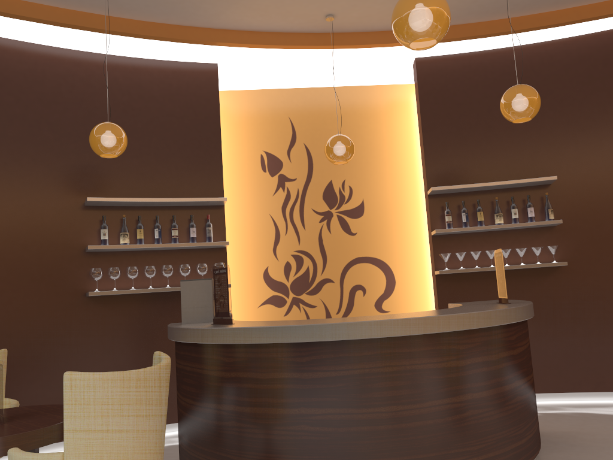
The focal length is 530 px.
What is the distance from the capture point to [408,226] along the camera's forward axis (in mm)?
6490

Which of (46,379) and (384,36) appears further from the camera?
(384,36)

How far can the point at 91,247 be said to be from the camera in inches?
190

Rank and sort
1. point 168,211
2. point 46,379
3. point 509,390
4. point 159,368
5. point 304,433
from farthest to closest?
point 168,211 → point 46,379 → point 509,390 → point 304,433 → point 159,368

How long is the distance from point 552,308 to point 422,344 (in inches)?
118

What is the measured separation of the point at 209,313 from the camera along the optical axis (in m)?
4.12

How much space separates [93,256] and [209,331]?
2239mm

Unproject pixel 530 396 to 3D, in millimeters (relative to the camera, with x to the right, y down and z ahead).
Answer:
(1533, 1140, 3630)

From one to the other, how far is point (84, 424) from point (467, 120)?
4907 mm

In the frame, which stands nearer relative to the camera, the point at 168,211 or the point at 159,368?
the point at 159,368

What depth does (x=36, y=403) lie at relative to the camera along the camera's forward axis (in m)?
4.67

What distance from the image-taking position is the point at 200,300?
4126 mm

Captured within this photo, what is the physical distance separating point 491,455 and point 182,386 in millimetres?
2091

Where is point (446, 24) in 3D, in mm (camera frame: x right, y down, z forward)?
(695, -1023, 2641)

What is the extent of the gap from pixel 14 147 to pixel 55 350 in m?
1.88

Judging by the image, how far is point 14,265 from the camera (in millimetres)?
4720

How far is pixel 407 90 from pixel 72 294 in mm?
4536

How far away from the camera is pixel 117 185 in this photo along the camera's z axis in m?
5.25

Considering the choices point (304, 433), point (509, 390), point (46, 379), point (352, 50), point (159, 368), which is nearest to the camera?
point (159, 368)

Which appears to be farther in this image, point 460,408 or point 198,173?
point 198,173

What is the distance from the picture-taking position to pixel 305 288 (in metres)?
6.31

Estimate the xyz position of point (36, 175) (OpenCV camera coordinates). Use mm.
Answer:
(-2501, -501, 4912)

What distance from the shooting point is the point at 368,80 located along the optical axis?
6.71 meters
